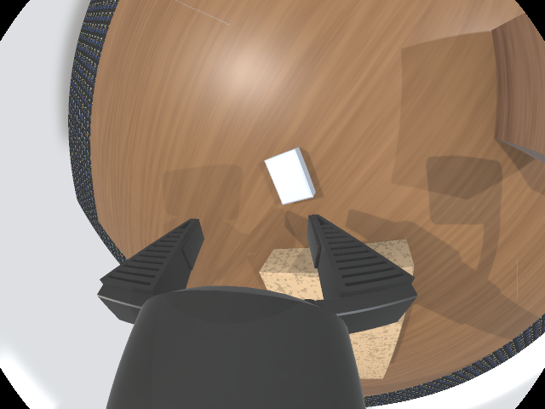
Under 20 centimetres from the camera, the block at (290, 176)?
Answer: yep
Need to know the nearer one: the surface at (407, 192) or the surface at (234, 164).
Answer: the surface at (407, 192)
How distant is the surface at (374, 192) from the surface at (407, 192), in centimetres?
Answer: around 2.1 centimetres
Find the distance between the block at (290, 176) and the surface at (277, 60). (in centimetres)
Answer: around 7.1 centimetres
From this vantage point, how far off is the surface at (115, 110), in centimetres?
Answer: around 16.5 centimetres
Depth of the surface at (249, 49) from the viewer, in centimetres?
Answer: around 9.5 centimetres
The surface at (277, 60) and the surface at (120, 238): which of them is farther from the lens?
Answer: the surface at (120, 238)
what is distance of the surface at (374, 192) to the camera
(in centimetres)
Answer: around 10.5 centimetres
